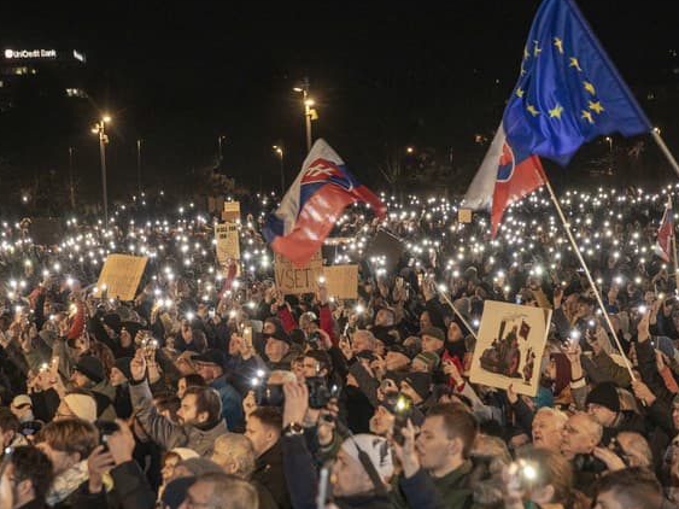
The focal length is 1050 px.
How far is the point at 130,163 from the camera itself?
224ft

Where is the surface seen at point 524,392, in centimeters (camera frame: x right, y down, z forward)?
(151, 113, 860)

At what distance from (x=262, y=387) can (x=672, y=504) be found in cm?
519

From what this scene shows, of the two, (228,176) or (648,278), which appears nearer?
(648,278)

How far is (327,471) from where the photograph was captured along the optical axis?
265 centimetres

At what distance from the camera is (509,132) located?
906cm

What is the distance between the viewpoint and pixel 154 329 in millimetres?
14249

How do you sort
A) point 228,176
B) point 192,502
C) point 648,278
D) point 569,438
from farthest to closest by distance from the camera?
point 228,176
point 648,278
point 569,438
point 192,502

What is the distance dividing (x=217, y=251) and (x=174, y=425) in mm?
11715

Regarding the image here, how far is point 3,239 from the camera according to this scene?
3293cm

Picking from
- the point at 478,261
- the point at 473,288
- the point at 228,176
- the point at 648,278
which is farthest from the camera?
the point at 228,176

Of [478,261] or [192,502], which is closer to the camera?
[192,502]

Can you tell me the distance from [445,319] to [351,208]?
112 feet

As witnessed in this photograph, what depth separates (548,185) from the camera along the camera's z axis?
8.88m

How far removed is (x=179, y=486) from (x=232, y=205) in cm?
1903

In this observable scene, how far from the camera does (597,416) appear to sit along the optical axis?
7646 mm

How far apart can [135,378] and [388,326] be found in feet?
21.5

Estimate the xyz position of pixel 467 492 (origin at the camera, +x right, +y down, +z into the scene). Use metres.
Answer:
(0.62, 1.15, 5.03)

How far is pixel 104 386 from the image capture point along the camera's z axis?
9.51 metres

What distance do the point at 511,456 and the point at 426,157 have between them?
49.5m

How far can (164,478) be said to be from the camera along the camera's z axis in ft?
19.3

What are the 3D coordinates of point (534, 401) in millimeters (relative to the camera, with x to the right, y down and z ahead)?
(1657, 1243, 8893)

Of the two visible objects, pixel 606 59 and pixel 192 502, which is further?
pixel 606 59
